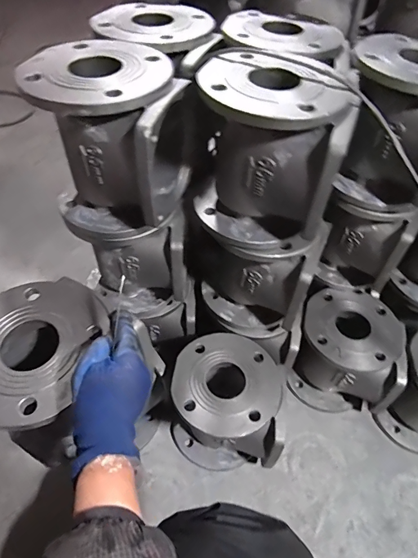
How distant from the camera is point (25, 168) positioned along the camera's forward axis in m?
1.318

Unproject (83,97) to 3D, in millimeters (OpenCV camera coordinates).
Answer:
(-132, -192, 409)

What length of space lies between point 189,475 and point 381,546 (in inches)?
14.00

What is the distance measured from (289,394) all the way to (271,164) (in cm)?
54.2

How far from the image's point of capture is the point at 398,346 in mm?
699

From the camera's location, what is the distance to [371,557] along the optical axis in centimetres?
66.4

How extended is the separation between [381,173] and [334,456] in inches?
21.28

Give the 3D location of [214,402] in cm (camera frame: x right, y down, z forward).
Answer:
(0.9, 19.6, 61.5)

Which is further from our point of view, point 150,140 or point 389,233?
point 389,233

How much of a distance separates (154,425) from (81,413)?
0.449m

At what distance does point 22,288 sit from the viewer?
19.27 inches

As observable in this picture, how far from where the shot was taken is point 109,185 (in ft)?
1.631

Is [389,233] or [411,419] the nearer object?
[389,233]

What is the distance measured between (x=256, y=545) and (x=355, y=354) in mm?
448

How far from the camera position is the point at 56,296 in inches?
19.12

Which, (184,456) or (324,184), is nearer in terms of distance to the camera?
(324,184)

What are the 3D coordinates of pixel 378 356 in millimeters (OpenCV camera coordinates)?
(298, 137, 682)

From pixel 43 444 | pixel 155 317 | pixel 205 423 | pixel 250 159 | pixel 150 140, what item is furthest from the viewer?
pixel 155 317

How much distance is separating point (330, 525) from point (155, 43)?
0.831m

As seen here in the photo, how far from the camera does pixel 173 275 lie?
0.632 metres

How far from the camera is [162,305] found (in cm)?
71.4

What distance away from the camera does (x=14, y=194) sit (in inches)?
49.25

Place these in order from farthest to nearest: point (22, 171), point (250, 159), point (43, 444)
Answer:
point (22, 171)
point (43, 444)
point (250, 159)
